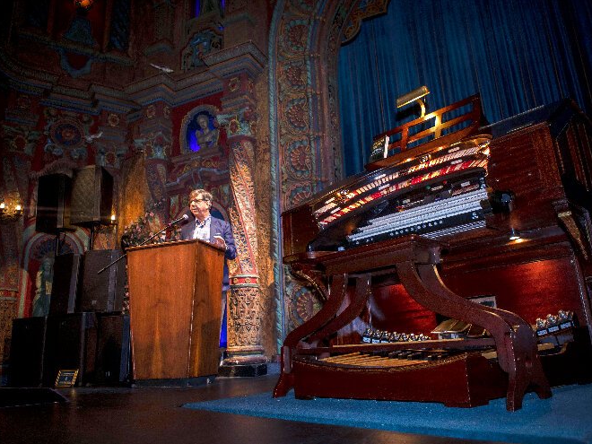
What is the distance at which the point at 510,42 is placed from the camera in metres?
4.01

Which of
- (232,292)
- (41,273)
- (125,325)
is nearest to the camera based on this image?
(125,325)

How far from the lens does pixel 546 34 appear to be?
12.3 feet

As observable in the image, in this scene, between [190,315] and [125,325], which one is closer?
[190,315]

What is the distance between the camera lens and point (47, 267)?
608 centimetres

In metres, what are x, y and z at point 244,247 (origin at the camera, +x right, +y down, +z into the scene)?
(-0.56, 0.27, 4.65)

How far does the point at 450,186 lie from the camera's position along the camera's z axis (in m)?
1.97

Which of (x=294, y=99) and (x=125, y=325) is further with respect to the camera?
(x=294, y=99)

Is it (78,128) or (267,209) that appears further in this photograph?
(78,128)

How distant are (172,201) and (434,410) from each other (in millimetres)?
5140

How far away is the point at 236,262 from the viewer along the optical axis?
183 inches

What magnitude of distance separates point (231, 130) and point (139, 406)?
12.3ft

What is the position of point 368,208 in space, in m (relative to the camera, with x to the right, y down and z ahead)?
(0.36, -0.07, 2.12)

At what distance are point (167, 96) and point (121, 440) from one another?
5.56m

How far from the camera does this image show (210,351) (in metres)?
2.97

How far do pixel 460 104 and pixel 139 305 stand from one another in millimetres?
2563

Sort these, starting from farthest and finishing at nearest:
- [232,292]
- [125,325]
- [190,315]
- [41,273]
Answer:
[41,273] > [232,292] > [125,325] > [190,315]

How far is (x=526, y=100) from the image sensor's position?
12.4 feet

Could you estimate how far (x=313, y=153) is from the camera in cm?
476

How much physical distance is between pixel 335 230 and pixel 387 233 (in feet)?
0.98

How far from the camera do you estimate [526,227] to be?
1680 millimetres

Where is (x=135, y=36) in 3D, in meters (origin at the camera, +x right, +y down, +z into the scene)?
(-2.53, -2.93, 6.85)

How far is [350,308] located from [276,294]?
2.96 m
